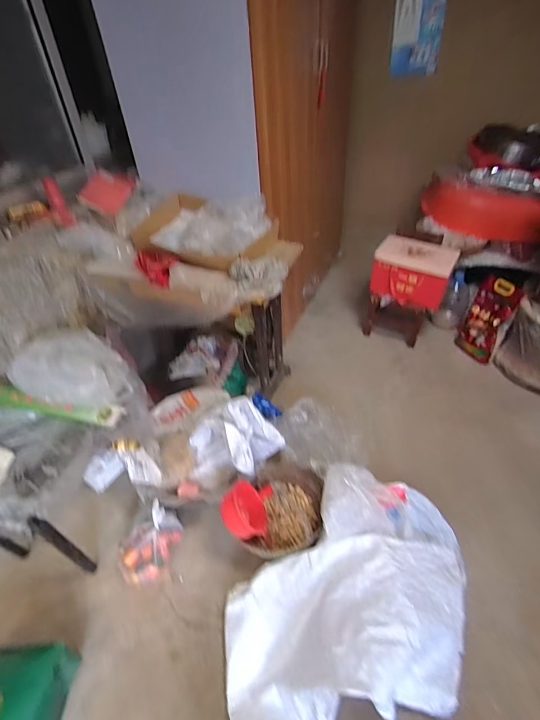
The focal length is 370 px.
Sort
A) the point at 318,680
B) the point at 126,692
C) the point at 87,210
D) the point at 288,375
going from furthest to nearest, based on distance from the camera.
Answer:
the point at 288,375 → the point at 87,210 → the point at 126,692 → the point at 318,680

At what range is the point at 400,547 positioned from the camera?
120.6 cm

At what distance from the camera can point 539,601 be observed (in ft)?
4.093

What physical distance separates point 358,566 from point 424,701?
1.074 ft

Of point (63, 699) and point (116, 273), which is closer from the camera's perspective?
point (63, 699)

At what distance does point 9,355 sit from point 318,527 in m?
1.241

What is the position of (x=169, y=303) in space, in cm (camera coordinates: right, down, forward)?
(-37.1, -21.1, 137.4)

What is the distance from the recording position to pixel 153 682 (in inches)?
43.56

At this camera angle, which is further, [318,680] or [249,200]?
[249,200]

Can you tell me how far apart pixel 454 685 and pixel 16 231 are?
1.863 meters

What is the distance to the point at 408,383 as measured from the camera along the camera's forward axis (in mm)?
1786

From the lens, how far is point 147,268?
1.311 meters

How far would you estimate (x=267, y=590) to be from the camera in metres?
1.192

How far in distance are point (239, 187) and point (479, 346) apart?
1.563m

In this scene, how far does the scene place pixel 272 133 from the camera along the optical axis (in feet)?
4.709

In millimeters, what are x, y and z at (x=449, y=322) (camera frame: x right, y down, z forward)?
(1080, -232, 2225)

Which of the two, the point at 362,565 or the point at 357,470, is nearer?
the point at 362,565

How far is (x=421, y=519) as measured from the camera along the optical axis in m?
1.308

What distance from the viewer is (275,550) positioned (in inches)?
50.63

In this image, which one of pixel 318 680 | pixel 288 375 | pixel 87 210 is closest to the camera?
pixel 318 680

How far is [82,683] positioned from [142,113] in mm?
1944

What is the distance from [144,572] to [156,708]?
1.111ft

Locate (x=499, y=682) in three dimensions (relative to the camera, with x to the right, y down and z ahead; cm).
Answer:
(63.1, 88.4, 105.0)
